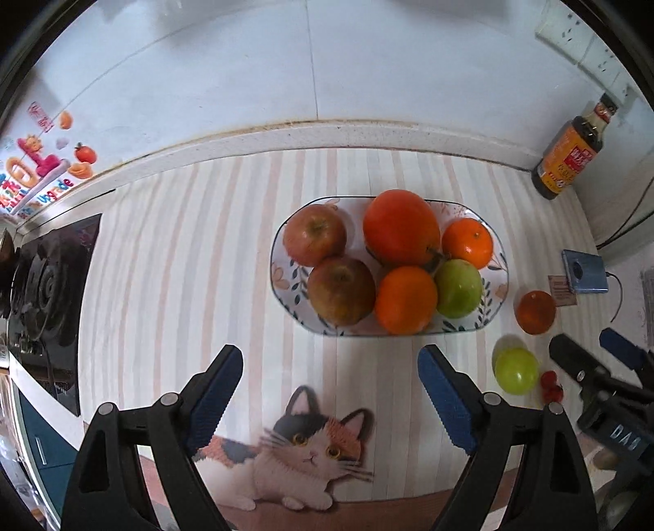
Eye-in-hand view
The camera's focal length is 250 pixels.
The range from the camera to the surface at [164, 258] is 29.9cm.
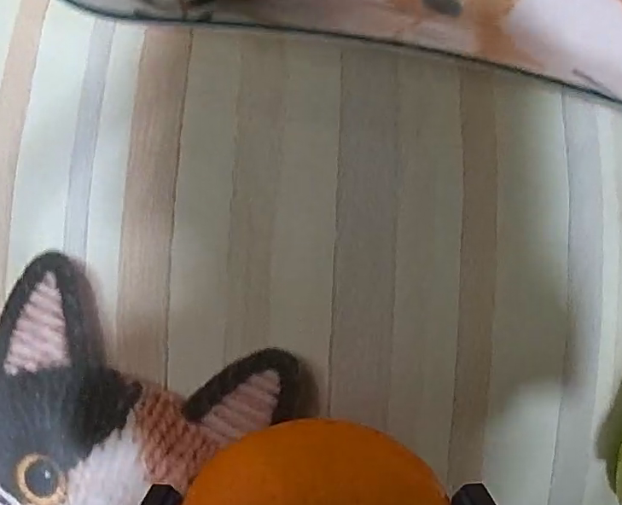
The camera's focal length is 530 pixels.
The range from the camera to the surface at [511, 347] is 14.9cm.
